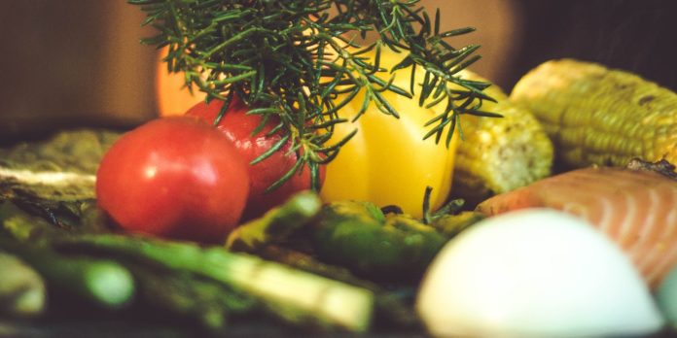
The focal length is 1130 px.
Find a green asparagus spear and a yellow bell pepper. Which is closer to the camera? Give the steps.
Green asparagus spear: pixel (250, 279), depth: about 43.5 cm
Yellow bell pepper: pixel (390, 152), depth: about 59.8 cm
Depths: 43.5 < 59.8
Answer: green asparagus spear
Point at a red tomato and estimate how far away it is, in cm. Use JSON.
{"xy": [174, 181], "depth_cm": 49.7}
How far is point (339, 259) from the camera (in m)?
0.489
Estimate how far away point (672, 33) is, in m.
0.811
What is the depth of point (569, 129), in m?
0.704
